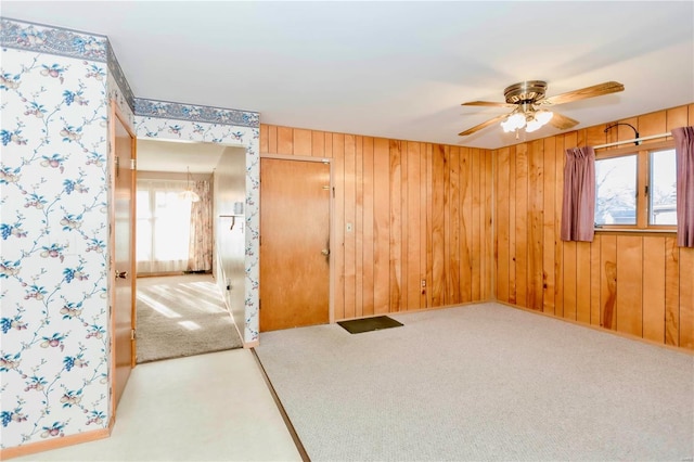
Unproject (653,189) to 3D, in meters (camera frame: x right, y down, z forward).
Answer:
(3.18, -0.43, 3.56)

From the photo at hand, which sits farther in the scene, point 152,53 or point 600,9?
point 152,53

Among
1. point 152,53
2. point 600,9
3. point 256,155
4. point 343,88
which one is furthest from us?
point 256,155

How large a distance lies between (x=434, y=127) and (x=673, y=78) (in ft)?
6.77

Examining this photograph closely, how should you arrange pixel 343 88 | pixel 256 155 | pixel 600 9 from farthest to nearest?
1. pixel 256 155
2. pixel 343 88
3. pixel 600 9

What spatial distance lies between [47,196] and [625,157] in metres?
5.14

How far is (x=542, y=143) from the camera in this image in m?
4.59

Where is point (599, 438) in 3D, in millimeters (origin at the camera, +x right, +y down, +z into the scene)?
(1473, 1214, 2004)

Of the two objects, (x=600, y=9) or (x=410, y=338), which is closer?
(x=600, y=9)

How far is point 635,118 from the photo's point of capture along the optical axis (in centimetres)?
364

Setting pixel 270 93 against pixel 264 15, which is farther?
pixel 270 93

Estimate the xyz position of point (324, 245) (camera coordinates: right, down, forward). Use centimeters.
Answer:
(-28, 18, 429)

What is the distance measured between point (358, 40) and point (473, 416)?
2.50 metres

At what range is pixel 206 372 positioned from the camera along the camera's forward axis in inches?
117

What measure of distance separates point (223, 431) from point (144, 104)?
9.12ft

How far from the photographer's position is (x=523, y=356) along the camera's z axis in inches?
126

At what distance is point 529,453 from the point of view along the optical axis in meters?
1.88

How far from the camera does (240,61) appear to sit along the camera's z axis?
7.84 ft

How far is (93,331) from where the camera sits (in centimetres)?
205

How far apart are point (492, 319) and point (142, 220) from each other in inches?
296

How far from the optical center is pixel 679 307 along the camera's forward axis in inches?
132

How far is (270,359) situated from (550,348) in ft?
8.97

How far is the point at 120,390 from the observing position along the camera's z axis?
256cm
